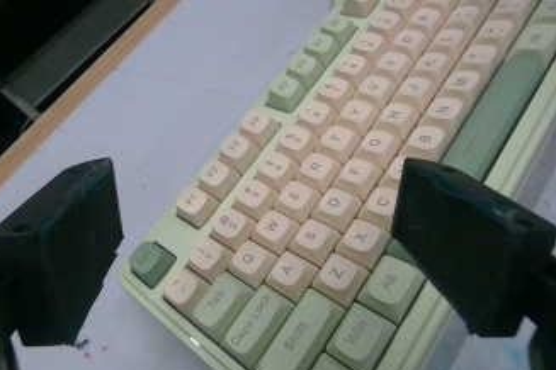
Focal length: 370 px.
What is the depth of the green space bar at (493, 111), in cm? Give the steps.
Real size ~ 1.7 cm
Edges: (478, 102), (513, 123)
Apparent size = sqrt((513 - 478)**2 + (123 - 102)**2) = 41 px
Distance from the camera = focal length * real size / apparent size = 370 * 1.7 / 41 = 15.3 cm
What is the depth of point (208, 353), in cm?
15.9
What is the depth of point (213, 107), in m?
0.293
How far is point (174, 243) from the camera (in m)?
0.194
